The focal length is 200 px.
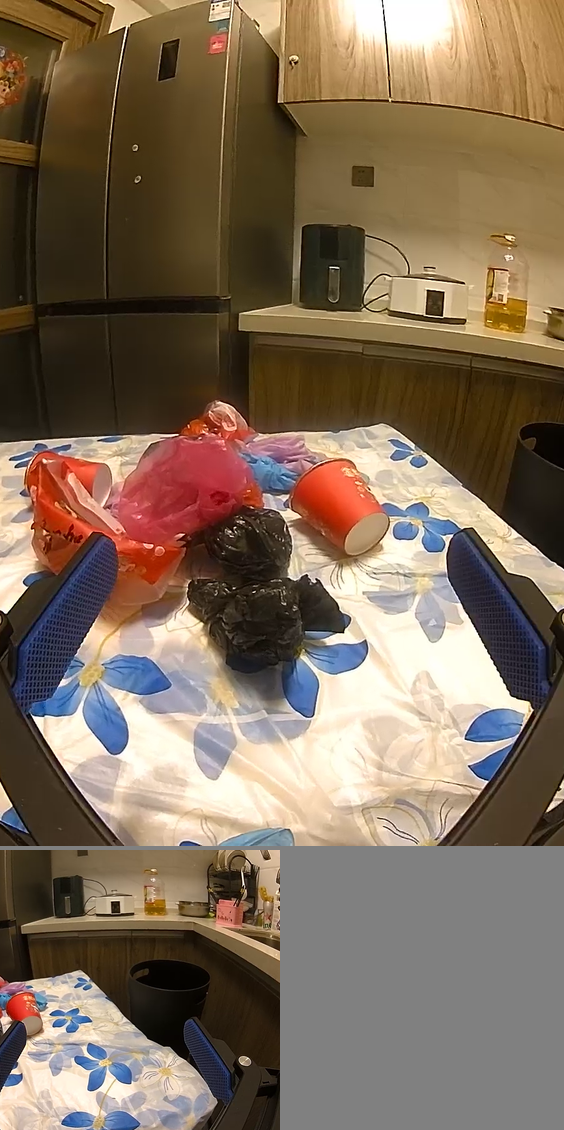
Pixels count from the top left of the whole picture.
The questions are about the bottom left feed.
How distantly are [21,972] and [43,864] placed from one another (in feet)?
2.73

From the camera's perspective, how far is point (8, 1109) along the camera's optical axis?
199 mm

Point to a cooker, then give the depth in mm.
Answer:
(113, 904), 1132 mm

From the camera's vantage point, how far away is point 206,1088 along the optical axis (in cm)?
28.0

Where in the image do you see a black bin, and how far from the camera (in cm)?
(168, 1000), 43.3 cm

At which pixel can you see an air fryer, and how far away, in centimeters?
(67, 896), 113.9 centimeters

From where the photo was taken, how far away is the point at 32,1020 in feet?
1.10

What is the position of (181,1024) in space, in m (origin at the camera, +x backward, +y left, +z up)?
(-0.470, -0.103, -0.087)

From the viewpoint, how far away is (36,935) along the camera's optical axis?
96.0 cm

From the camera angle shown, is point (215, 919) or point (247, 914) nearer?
point (247, 914)

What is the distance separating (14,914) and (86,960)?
0.49 metres

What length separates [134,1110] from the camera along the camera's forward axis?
24.8 centimetres

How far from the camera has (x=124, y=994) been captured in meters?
1.16

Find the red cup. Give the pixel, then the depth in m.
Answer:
(23,1012), 0.331 m

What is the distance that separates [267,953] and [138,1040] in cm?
38.0

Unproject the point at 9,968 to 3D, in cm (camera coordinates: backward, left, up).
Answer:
(-90.0, 72.2, 10.7)

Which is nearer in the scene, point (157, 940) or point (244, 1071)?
point (244, 1071)

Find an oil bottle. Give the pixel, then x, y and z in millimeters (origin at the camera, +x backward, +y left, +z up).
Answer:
(153,893), at (-1209, -111, 655)

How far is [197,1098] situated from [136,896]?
1.46 metres

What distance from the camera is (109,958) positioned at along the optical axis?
41.50 inches

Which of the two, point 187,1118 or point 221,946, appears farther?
point 221,946

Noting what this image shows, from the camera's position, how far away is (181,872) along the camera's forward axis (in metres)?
1.35
